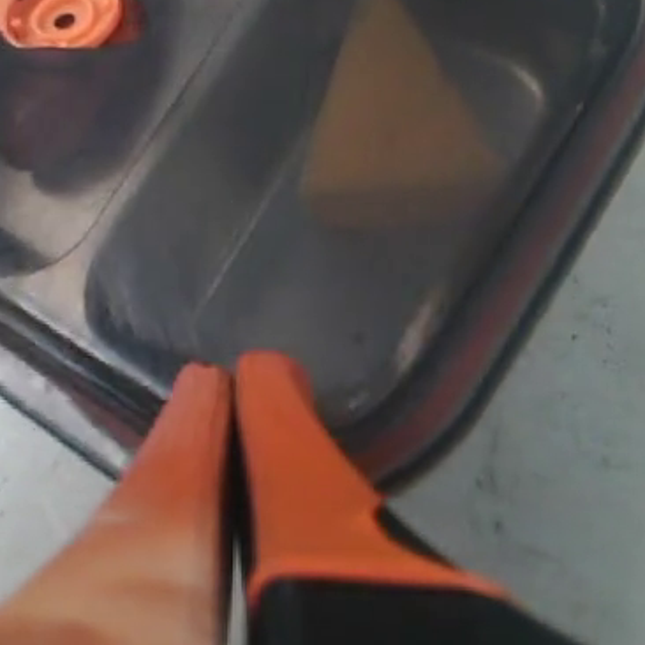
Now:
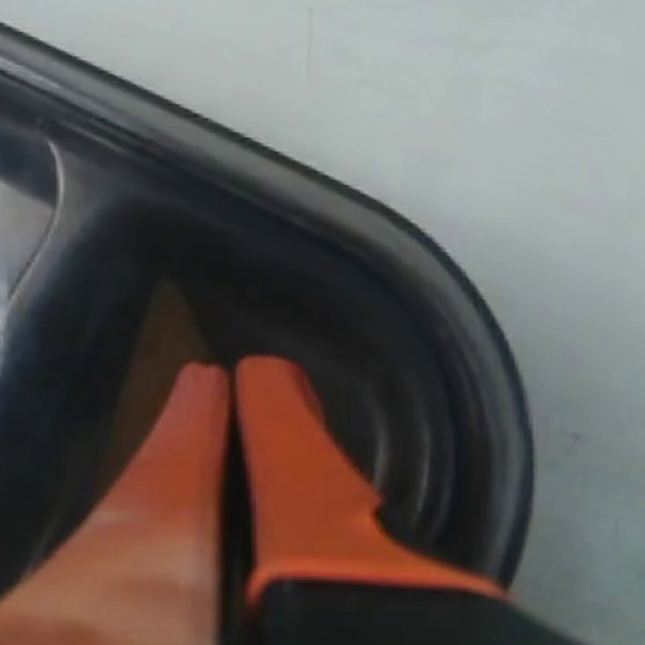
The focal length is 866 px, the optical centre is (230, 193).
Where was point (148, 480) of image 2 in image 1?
on the gripper
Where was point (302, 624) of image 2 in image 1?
on the gripper
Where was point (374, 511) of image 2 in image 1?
on the gripper
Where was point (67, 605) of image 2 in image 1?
on the gripper
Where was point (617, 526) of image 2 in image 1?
out of view
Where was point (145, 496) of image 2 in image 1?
on the gripper
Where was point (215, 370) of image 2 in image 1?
on the gripper
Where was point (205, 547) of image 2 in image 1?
on the gripper
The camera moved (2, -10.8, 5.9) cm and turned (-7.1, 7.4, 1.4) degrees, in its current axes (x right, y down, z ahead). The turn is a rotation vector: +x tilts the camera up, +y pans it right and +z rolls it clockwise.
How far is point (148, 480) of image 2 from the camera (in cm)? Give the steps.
Same point in image 1: it moves with the camera, so can't triangulate
Depth ≈ 8.6 cm
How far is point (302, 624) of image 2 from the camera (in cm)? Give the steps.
Same point in image 1: it moves with the camera, so can't triangulate
Depth ≈ 6.2 cm
